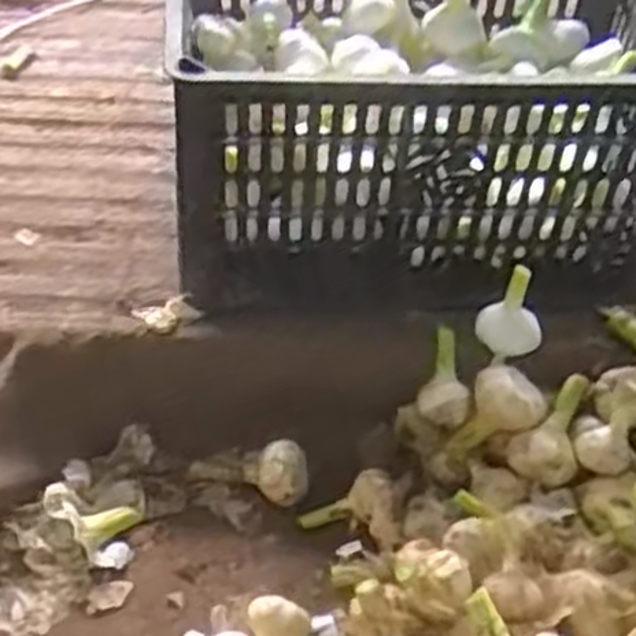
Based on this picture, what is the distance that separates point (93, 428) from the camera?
0.99 m

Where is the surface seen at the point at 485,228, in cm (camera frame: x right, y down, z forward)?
(14.3, -7.6, 86.0)

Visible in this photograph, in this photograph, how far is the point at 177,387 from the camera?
96.2 centimetres

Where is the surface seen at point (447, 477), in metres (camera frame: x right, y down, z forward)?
(0.115, 0.142, 0.876)

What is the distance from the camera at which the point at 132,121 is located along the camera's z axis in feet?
3.64

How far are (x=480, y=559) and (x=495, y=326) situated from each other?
0.20 meters

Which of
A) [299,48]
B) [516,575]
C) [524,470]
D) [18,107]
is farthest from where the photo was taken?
[18,107]

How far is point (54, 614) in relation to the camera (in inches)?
30.60

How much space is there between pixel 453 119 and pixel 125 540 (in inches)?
17.05

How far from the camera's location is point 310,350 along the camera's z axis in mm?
900

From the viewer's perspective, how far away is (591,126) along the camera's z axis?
0.80 metres

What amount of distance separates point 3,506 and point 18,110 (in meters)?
0.49

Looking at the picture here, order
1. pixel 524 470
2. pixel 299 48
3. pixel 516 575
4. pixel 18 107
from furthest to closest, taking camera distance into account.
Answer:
pixel 18 107 → pixel 299 48 → pixel 524 470 → pixel 516 575

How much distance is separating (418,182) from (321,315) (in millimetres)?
145

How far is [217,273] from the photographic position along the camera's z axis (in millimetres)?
871

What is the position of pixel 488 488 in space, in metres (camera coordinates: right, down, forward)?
(0.144, 0.145, 0.838)

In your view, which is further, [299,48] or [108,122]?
[108,122]

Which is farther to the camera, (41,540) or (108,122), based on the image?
(108,122)

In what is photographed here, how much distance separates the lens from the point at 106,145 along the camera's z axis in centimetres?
107.8

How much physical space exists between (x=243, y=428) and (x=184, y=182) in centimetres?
28.3

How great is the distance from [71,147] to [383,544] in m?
0.55

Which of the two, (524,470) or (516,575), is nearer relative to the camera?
(516,575)

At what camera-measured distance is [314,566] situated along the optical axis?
82.3 centimetres
